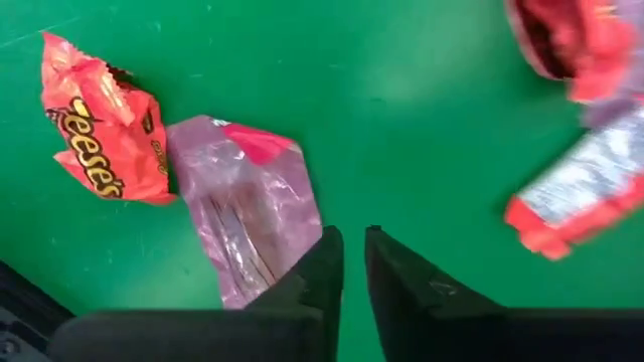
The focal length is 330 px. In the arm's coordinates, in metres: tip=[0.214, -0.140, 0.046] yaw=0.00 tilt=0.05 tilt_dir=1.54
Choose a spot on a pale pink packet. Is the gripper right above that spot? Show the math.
Pale pink packet: pixel (247, 201)
Going straight down, the gripper lands at: (345, 188)
Error right in the picture ~ -0.050 m
Error up in the picture ~ -0.006 m
Picture right, in the arm's axes = (cos(yaw), sin(yaw)) = (cos(0.00), sin(0.00)) = (1.000, 0.000)
Picture up, in the arm's axes = (-sin(yaw), cos(yaw)) = (0.000, 1.000)
Move = error right * picture right + error up * picture up = -0.050 * (1.000, 0.000) + (-0.006) * (0.000, 1.000) = (-0.050, -0.006) m
Target = tip + move = (0.214, -0.140) + (-0.050, -0.006) = (0.164, -0.146) m
Length of the move = sqrt((-0.050)**2 + (-0.006)**2) = 0.050 m
Lined up (within 0.02 m)? 0.050 >= 0.02, so no
